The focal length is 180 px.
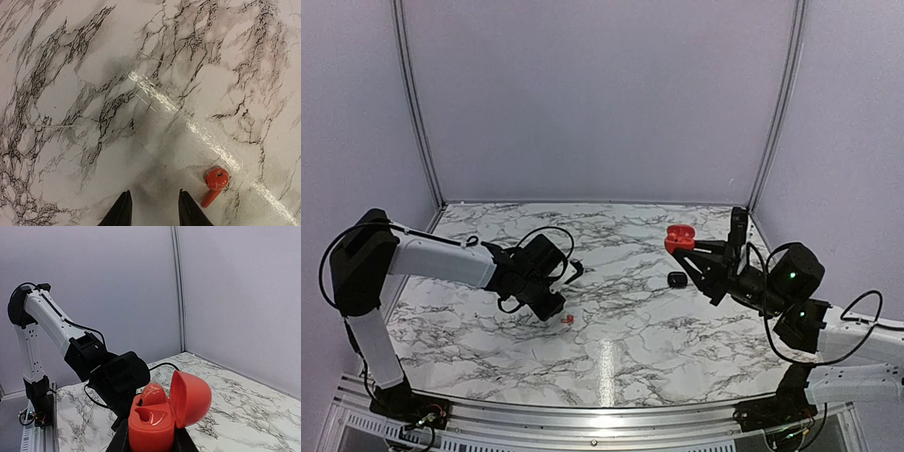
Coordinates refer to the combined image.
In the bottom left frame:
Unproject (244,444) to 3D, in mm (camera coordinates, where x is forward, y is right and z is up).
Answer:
(345, 233, -262)

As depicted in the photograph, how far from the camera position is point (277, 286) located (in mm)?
479

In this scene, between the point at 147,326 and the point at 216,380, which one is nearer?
the point at 216,380

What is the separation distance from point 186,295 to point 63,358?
71.3cm

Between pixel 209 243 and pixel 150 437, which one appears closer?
pixel 150 437

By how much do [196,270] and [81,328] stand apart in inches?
26.52

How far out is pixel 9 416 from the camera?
0.483 meters

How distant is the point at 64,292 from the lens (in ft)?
2.280

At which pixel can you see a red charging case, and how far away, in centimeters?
[151,425], 6.5 centimeters

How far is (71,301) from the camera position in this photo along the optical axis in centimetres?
71.7

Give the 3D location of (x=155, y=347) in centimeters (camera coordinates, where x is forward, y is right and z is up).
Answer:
(97.6, 2.7, -4.7)

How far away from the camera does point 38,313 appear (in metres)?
0.352

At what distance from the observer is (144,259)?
0.842 meters

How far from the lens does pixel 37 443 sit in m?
0.384

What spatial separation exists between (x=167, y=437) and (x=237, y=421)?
1.580 feet

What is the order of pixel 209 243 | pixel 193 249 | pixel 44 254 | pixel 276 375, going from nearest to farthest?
1. pixel 276 375
2. pixel 44 254
3. pixel 209 243
4. pixel 193 249

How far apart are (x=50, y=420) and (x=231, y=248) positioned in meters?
0.927

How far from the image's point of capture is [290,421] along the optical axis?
36.4cm
